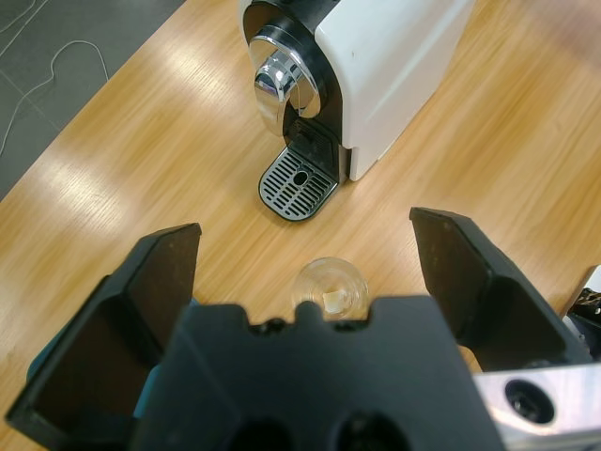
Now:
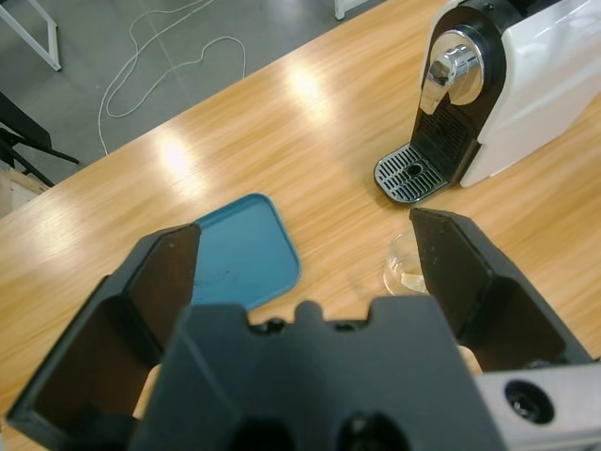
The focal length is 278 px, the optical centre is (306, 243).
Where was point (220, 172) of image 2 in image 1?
[86, 241]
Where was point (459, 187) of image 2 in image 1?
[351, 182]
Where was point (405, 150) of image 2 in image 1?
[284, 158]
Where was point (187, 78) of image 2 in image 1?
[44, 103]
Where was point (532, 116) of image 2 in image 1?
[394, 99]
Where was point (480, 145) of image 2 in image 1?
[349, 149]
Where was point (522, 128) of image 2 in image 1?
[388, 112]
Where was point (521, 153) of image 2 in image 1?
[401, 127]
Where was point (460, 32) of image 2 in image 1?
[268, 38]
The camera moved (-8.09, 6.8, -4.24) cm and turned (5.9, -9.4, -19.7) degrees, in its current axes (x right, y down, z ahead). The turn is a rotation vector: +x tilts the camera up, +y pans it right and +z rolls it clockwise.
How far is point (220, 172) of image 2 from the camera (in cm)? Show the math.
In image 1: (86, 241)
Lens distortion: small
Without the rotation = (86, 241) rotated by (-5.9, 9.4, 19.7) degrees = (160, 209)
Disparity in x = 160 − 220 = -60 px
Pixels from centre = 160 − 306 = -146 px
Depth = (focal length × move right − pixels from centre × move ahead) ÷ disparity = (278 × (-8.09) − (-146) × (-4.24)) ÷ (-60) = (-2249.02 − 619.04) ÷ (-60) = -2868.06 ÷ (-60) = 47.8 cm
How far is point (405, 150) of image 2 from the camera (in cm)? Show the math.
In image 1: (284, 158)
Lens distortion: small
Without the rotation = (284, 158) rotated by (-5.9, 9.4, 19.7) degrees = (353, 193)
Disparity in x = 353 − 405 = -52 px
Pixels from centre = 353 − 306 = 47 px
Depth = (focal length × move right − pixels from centre × move ahead) ÷ disparity = (278 × (-8.09) − 47 × (-4.24)) ÷ (-52) = (-2249.02 − (-199.28)) ÷ (-52) = -2049.74 ÷ (-52) = 39.4 cm
